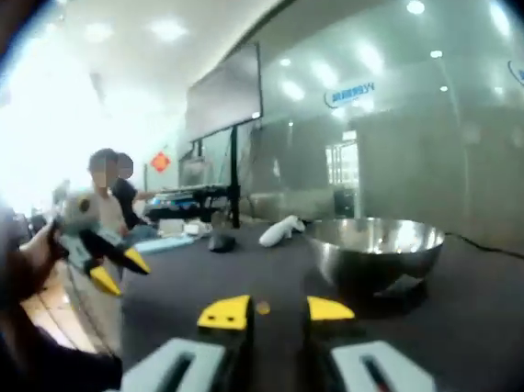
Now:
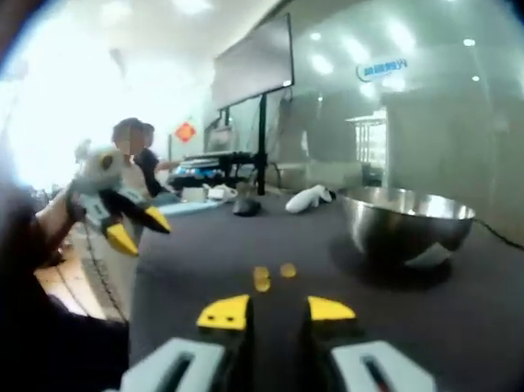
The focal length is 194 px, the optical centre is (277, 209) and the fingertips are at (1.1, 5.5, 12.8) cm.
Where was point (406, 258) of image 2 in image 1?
[377, 290]
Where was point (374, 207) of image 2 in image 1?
[339, 250]
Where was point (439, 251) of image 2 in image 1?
[410, 279]
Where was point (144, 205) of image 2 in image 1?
[123, 246]
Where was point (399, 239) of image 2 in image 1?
[368, 272]
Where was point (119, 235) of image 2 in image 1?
[101, 277]
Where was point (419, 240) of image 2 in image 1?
[387, 273]
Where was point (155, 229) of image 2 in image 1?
[135, 270]
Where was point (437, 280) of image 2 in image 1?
[412, 304]
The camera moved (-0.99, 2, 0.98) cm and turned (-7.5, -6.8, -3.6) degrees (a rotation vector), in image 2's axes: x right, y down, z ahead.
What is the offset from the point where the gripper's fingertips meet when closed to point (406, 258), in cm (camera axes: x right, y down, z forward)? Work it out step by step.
Same point in image 1: (377, 290)
Lens distortion: too large to triangulate
Depth: about 15.9 cm
Right of the camera: about 13.0 cm
Down from the camera: about 5.0 cm
From the fingertips = (right, down, depth) - fingertips = (13.0, 5.0, 15.9) - (1.1, 5.5, 12.8) = (11.9, -0.5, 3.1) cm
Between the fingers? no
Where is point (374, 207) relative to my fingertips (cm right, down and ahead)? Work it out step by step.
Same point in image 1: (339, 250)
Lens distortion: too large to triangulate
Depth: about 16.3 cm
Right of the camera: about 8.9 cm
Down from the camera: about -0.1 cm
From the fingertips = (right, down, depth) - fingertips = (8.9, -0.1, 16.3) - (1.1, 5.5, 12.8) = (7.8, -5.6, 3.5) cm
Between the fingers? no
